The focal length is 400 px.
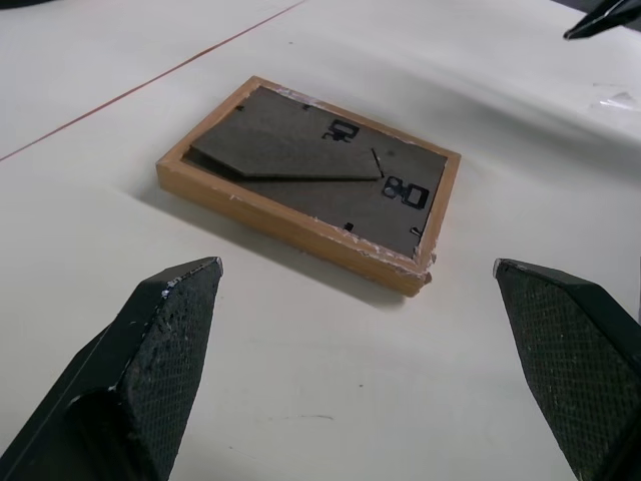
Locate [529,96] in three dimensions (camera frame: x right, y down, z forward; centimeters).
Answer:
(20.8, -14.5, 39.0)

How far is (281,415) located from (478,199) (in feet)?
0.663

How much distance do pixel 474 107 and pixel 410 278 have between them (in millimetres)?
229

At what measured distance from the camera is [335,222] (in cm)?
20.9

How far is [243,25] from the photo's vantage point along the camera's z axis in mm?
378

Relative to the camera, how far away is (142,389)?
0.061 metres

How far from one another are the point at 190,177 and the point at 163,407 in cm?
16.0

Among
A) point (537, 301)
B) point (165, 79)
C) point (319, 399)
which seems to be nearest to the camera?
point (537, 301)

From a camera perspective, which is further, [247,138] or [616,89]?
[616,89]

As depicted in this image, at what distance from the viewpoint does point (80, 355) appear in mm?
61

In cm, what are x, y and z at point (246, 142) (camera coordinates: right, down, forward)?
(-4.4, -5.9, 23.3)

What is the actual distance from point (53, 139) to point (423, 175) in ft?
0.747

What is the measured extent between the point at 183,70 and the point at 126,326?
298 millimetres

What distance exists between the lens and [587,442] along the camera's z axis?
66mm

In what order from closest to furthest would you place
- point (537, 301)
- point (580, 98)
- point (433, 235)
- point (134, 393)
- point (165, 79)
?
point (134, 393), point (537, 301), point (433, 235), point (165, 79), point (580, 98)

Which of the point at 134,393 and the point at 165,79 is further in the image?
the point at 165,79

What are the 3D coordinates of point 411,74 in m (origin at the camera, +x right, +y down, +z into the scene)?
(0.086, -0.159, 0.373)

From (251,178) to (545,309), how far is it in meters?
0.168

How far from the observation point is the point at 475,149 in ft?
1.031

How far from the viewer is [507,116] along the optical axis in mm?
356

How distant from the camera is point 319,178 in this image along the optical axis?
9.01 inches

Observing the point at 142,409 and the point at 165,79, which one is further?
the point at 165,79

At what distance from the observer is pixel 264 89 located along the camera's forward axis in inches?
10.95
